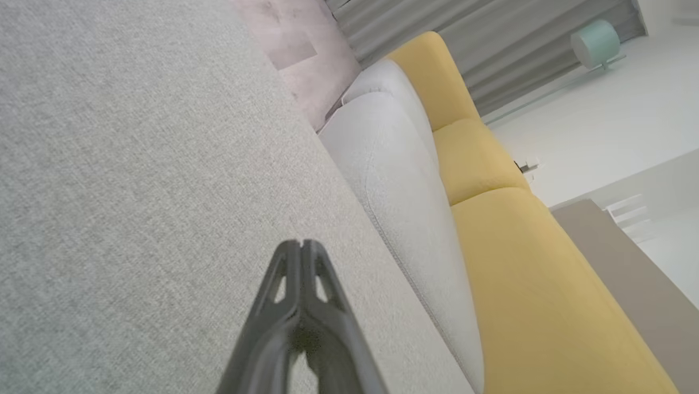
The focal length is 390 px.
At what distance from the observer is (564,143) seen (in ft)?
8.13

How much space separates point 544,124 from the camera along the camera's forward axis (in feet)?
9.47

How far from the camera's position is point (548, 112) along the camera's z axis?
3.07 metres

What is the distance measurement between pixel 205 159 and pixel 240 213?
37mm

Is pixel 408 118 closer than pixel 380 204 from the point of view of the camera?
No

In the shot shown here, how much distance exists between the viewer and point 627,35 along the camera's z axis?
3454mm

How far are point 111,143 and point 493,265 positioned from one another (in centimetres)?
126.3

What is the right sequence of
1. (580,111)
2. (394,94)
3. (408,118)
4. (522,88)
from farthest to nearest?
(522,88), (580,111), (394,94), (408,118)

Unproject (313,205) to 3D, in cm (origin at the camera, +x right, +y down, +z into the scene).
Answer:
(-3.0, 0.7, 31.9)

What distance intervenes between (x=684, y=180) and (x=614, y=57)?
1.53 metres

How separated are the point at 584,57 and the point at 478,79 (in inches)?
32.26

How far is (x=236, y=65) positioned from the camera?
0.33 meters

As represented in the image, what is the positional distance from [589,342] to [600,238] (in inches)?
35.01

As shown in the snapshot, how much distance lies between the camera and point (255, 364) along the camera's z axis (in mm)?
63

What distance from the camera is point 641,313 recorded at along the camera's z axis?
4.091 feet

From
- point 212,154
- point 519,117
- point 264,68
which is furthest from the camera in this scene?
point 519,117

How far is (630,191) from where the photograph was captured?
1890 mm

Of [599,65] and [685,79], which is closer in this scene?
[685,79]

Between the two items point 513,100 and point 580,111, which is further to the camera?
point 513,100

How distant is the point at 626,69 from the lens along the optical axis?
3.00 metres

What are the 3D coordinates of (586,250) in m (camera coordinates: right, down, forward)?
(0.917, 0.212, 1.614)

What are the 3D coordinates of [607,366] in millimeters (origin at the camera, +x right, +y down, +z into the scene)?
(521, 345, 821)

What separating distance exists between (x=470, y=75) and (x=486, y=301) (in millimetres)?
2959
